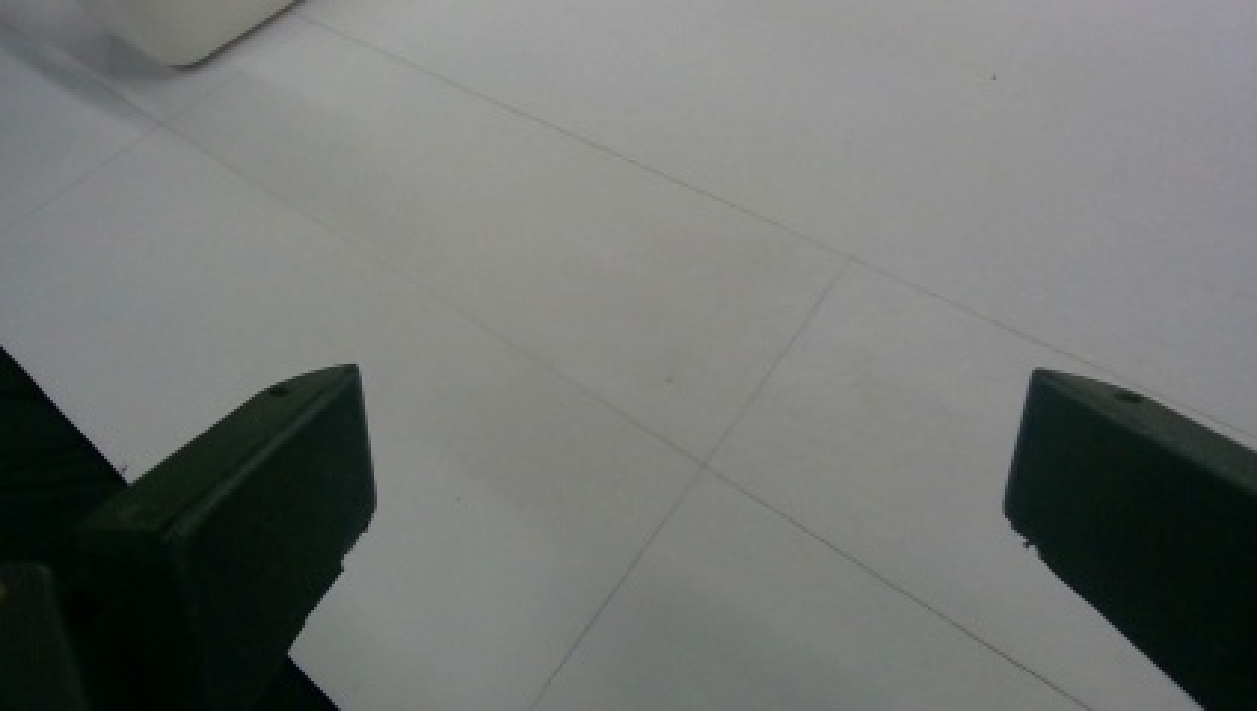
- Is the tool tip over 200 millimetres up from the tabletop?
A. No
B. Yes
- A
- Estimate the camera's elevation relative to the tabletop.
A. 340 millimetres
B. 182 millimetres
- B
